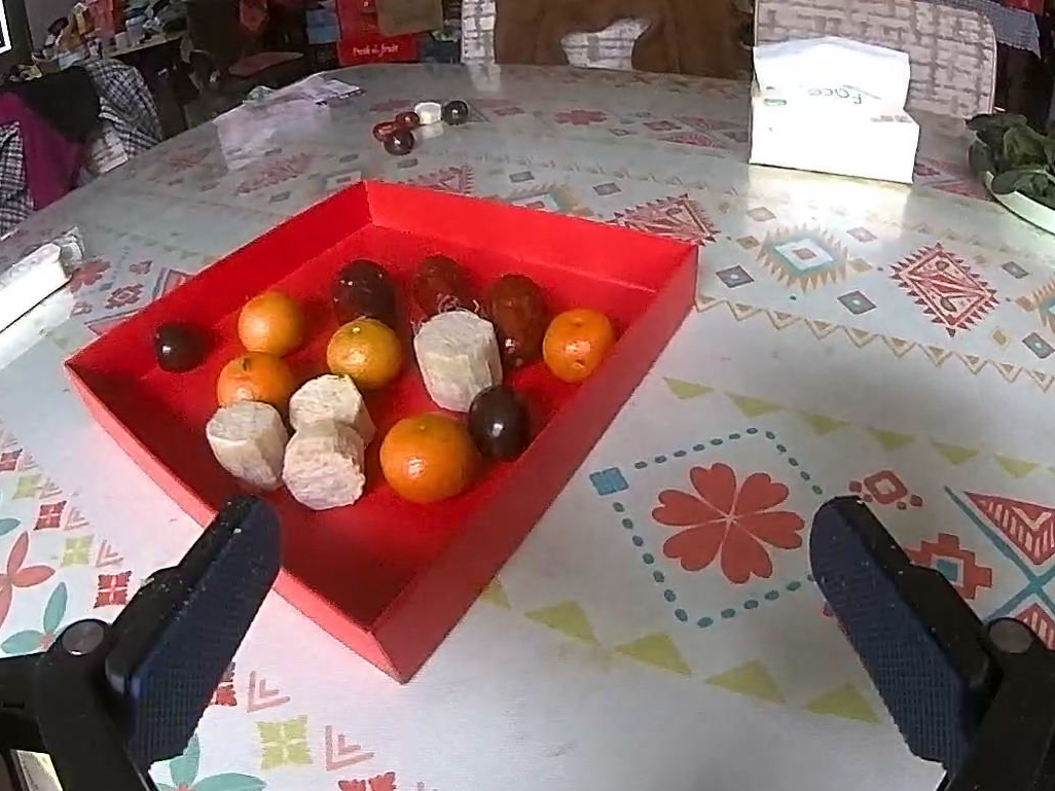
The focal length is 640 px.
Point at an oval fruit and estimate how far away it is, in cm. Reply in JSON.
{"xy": [426, 455], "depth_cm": 20.7}
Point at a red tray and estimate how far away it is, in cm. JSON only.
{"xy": [386, 575], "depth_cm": 19.5}
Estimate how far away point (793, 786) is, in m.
0.13
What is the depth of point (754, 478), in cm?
22.3
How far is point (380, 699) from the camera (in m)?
0.16
